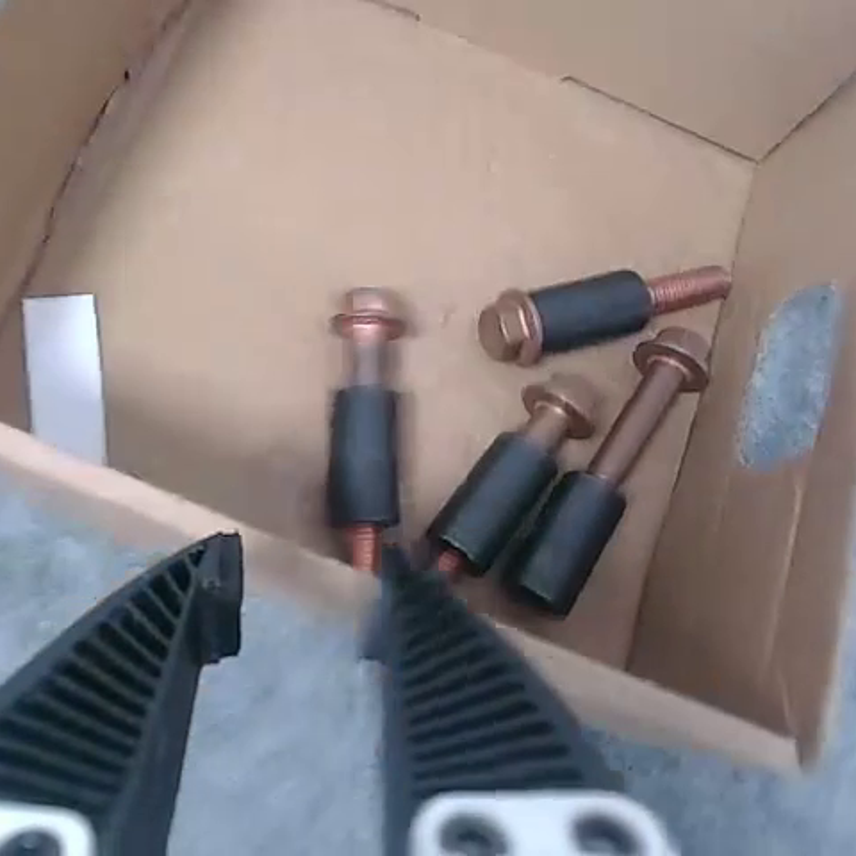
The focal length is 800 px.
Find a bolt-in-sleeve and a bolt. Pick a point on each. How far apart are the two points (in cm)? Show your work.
Bolt-in-sleeve: at (364, 432), depth ≈ 20.6 cm
Bolt: at (671, 361), depth ≈ 21.8 cm
Difference in the image plane ≈ 8.6 cm
Depth difference = 21.8 - 20.6 = 1.2 cm
Straight-line distance = √(difference in the image plane² + depth difference²) = √(8.6² + 1.2²) = 8.7 cm
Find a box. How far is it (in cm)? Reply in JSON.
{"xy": [202, 164], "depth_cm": 23.2}
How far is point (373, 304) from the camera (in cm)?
22.1
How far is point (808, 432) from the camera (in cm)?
18.5
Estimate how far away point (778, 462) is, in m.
0.191
